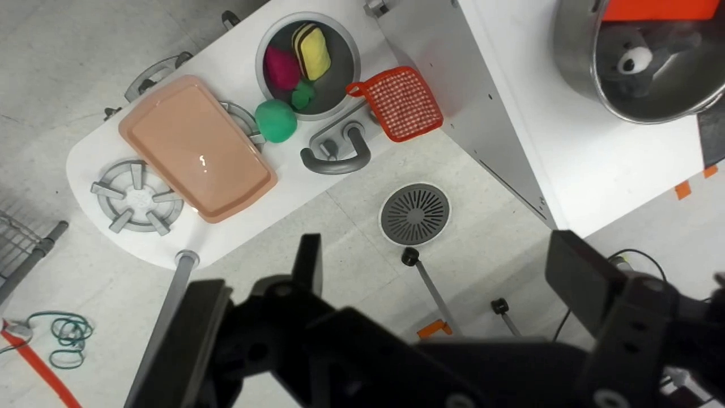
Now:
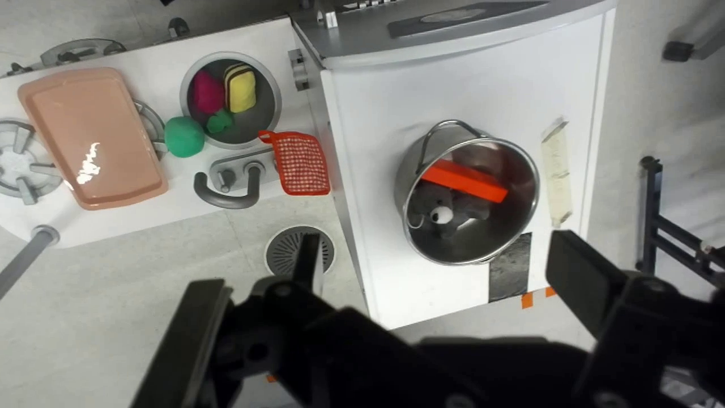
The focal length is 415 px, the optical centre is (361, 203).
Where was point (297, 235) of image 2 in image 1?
[405, 196]
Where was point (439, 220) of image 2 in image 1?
[636, 67]
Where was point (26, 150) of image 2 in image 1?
[145, 184]
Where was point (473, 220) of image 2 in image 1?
[677, 55]
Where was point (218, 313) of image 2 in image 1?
on the gripper
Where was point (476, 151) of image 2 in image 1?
out of view
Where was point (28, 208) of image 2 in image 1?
[164, 238]
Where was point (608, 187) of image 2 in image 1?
out of view
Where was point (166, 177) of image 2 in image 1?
[272, 168]
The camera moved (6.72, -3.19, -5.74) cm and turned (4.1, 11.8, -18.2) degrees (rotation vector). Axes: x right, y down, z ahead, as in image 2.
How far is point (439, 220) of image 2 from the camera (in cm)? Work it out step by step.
Same point in image 1: (636, 67)
Lens distortion: small
Corrected for the turn = (636, 67) rotated by (-4.1, -11.8, 18.2) degrees = (545, 180)
Shift in x = 545 − 439 = 106 px
Pixels from centre = 545 − 361 = 184 px
Depth = (focal length × move right − pixels from centre × move ahead) ÷ shift = (415 × 6.72 − 184 × (-5.74)) ÷ 106 = (2788.8 − (-1056.16)) ÷ 106 = 3844.96 ÷ 106 = 36.3 cm
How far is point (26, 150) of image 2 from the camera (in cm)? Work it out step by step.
Same point in image 1: (145, 184)
Lens distortion: small
Corrected for the turn = (145, 184) rotated by (-4.1, -11.8, 18.2) degrees = (40, 123)
Shift in y = 123 − 150 = -27 px
Pixels from centre = 123 − 203 = -80 px
Depth = (focal length × move down − pixels from centre × move ahead) ÷ shift = (415 × (-3.19) − (-80) × (-5.74)) ÷ (-27) = (-1323.85 − 459.2) ÷ (-27) = -1783.05 ÷ (-27) = 66.0 cm
